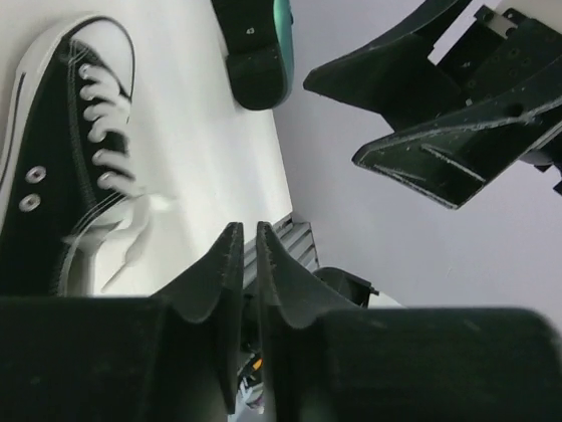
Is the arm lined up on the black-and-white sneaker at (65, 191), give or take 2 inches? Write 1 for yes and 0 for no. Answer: 0
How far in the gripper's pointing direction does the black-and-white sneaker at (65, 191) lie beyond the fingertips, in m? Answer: 0.059 metres.
